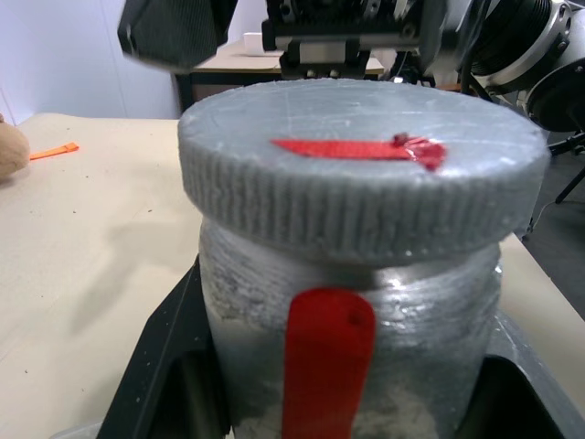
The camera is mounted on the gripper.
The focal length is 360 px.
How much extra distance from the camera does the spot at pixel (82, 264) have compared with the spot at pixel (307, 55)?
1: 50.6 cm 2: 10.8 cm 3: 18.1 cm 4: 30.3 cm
3: 18.1 cm
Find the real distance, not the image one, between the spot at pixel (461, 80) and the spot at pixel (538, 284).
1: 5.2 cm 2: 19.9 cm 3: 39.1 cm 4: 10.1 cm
2: 19.9 cm
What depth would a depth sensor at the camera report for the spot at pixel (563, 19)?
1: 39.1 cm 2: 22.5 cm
2: 22.5 cm
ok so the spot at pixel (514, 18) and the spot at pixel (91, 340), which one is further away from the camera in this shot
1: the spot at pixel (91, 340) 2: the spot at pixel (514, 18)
1: the spot at pixel (91, 340)
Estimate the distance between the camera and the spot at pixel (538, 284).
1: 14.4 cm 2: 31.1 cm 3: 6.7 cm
2: 31.1 cm
